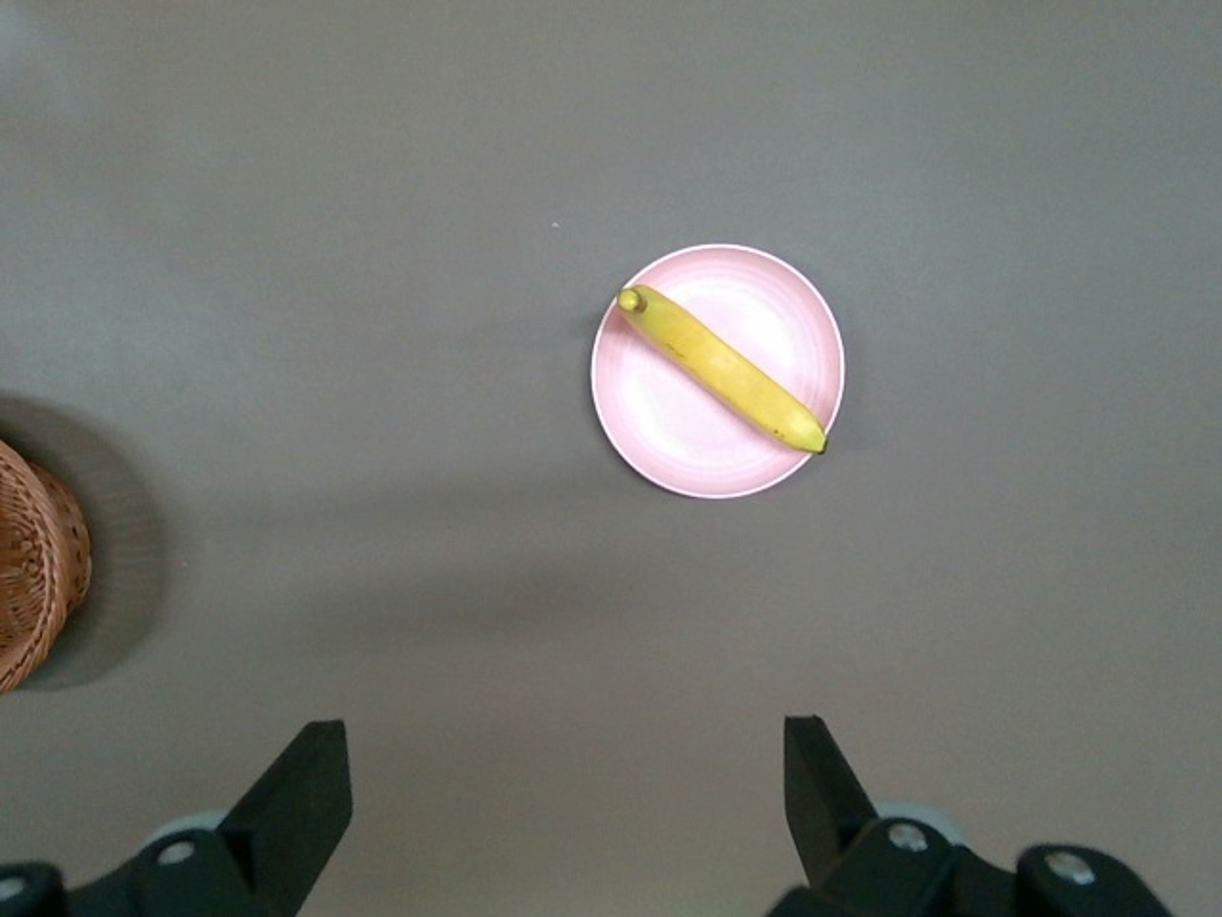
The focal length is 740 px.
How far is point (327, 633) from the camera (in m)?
0.636
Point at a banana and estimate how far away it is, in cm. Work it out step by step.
Position in the image: (669, 325)
Endpoints: (623, 291), (821, 450)
Apparent size = √((821 - 623)² + (450 - 291)²) = 254 px
Real size ≈ 19.1 cm
Depth = focal length · real size / apparent size = 740 · 19.1 / 254 = 55.6 cm
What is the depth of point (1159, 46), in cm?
56.0
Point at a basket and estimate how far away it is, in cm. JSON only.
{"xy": [44, 535], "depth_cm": 56.1}
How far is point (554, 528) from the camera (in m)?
0.620
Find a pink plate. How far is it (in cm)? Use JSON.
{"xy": [673, 430], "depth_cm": 60.1}
